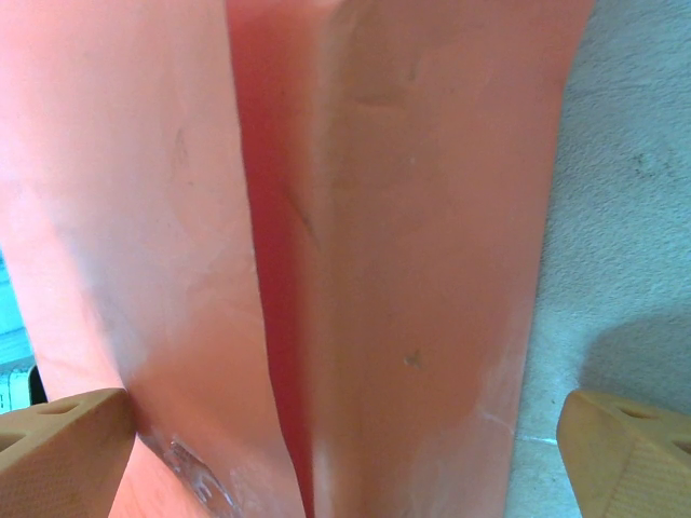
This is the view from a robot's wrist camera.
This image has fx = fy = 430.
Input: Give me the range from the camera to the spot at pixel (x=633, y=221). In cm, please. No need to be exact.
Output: About 8 cm.
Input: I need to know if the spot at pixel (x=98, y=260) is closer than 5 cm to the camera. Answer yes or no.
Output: no
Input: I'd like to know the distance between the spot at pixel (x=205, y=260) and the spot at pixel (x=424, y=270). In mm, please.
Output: 33 mm
